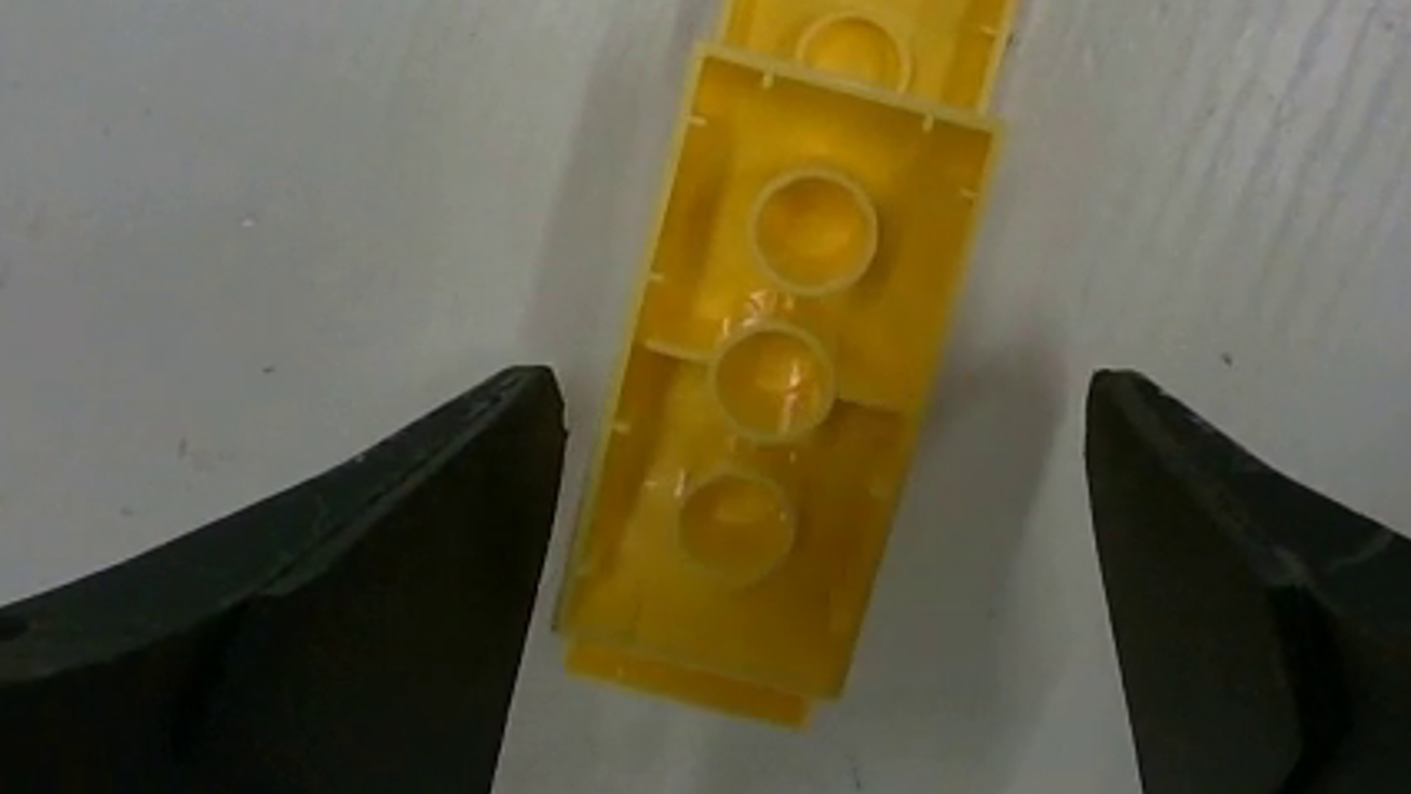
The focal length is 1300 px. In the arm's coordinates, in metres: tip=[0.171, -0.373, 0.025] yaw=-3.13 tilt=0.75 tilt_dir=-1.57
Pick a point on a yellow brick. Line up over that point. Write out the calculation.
Yellow brick: pixel (785, 340)
Going straight down, the gripper lands at: (839, 399)
Gap right in the picture ≈ -0.005 m
Gap up in the picture ≈ 0.011 m
Picture right, in the arm's axes = (cos(yaw), sin(yaw)) = (cos(-3.13), sin(-3.13)) = (-1.000, -0.012)
Picture up, in the arm's axes = (-sin(yaw), cos(yaw)) = (0.012, -1.000)
Move = gap right * picture right + gap up * picture up = -0.005 * (-1.000, -0.012) + 0.011 * (0.012, -1.000) = (0.005, -0.011) m
New position = tip + move = (0.171, -0.373) + (0.005, -0.011) = (0.176, -0.384) m
Distance to move = sqrt(0.005^2 + (-0.011)^2) = 0.012 m
Lined up before moving (within 0.02 m)? 0.012 < 0.02, so yes
